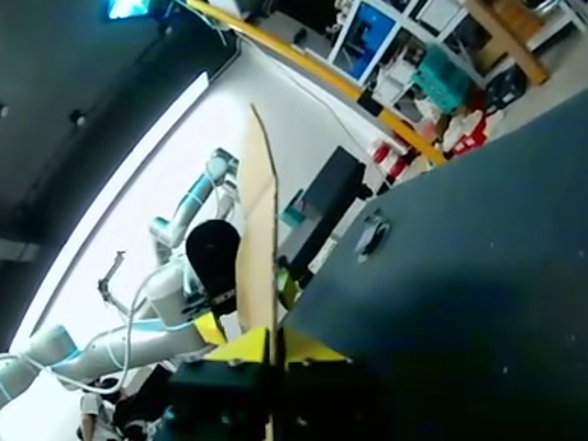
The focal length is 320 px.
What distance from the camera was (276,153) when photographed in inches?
132.67

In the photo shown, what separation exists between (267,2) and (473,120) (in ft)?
9.078

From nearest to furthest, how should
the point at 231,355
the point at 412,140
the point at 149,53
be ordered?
the point at 231,355 < the point at 412,140 < the point at 149,53

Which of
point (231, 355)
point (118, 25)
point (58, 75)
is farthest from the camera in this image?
point (118, 25)

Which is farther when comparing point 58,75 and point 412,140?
point 58,75

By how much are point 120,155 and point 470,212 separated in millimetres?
3410

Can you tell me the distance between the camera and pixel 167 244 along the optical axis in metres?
1.328

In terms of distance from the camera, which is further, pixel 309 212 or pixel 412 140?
pixel 309 212

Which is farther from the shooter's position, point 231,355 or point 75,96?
point 75,96

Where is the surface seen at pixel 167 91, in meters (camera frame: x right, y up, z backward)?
(-1.394, 1.432, -3.123)

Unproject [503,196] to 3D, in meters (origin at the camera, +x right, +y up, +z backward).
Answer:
(0.221, 0.022, -0.280)

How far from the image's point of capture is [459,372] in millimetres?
194

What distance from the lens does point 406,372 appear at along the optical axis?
0.251 m

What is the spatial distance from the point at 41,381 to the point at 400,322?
13.232 ft

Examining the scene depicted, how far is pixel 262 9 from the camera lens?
10.825 feet

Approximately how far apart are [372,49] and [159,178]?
2591 mm

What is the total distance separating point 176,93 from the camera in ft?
10.299

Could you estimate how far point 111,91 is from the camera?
2.850m

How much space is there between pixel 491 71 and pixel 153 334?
115.04 inches

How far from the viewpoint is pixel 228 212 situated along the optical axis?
235.8 centimetres

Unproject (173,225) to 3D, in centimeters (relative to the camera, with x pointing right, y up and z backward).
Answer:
(-53.1, -2.3, -133.5)

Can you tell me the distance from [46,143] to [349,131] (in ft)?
11.241

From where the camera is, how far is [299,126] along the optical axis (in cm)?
345.2
